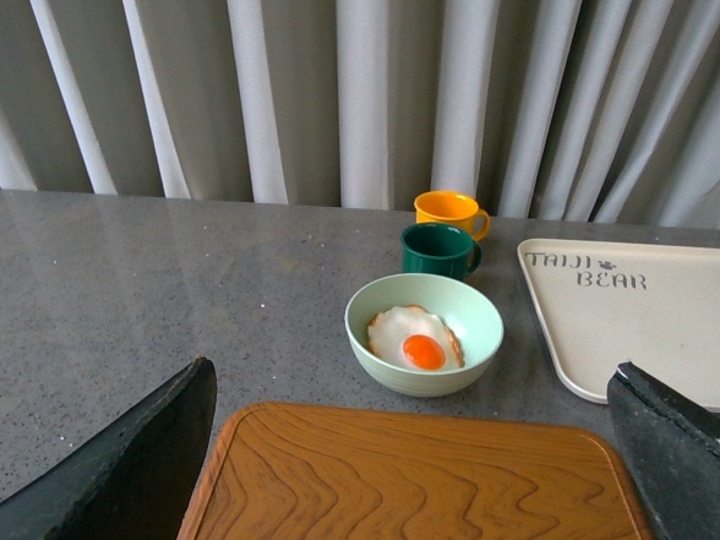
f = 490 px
<question>Estimate the camera's range to the surface at 18,361.</question>
<answer>Around 43.3 centimetres</answer>
<question>Please tell me whether the surface at 186,459 or the surface at 462,80 is farther from the camera.</question>
<answer>The surface at 462,80</answer>
<question>Roughly how much farther back than the surface at 367,510 is the surface at 342,138?</question>
<answer>Around 35.8 centimetres</answer>
<question>How far does the camera sit from the surface at 138,52?</question>
<answer>Around 58.6 centimetres</answer>
<question>Calculate the distance from the surface at 462,80 to the surface at 138,52.</question>
<answer>Around 39.0 centimetres</answer>
<question>Measure the straight-line distance from the surface at 367,510 to the surface at 18,361.</question>
<answer>Around 34.2 centimetres</answer>
